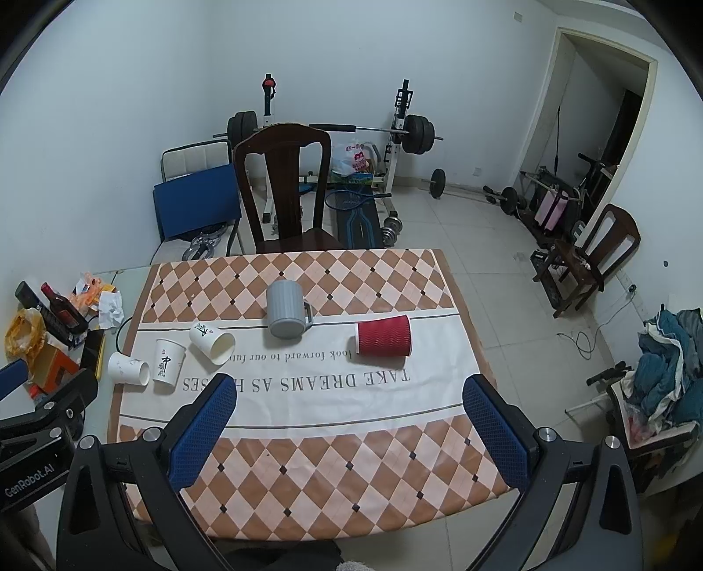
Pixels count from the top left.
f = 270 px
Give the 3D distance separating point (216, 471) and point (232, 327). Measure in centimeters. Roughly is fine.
About 33 cm.
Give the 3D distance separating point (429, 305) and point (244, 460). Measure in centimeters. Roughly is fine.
About 56 cm.
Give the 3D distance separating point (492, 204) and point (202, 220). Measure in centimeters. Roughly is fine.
About 281 cm.
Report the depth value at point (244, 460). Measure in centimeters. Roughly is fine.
It's 41 cm away.
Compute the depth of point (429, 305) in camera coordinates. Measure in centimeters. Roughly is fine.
Looks like 68 cm.
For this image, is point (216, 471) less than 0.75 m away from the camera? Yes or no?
Yes
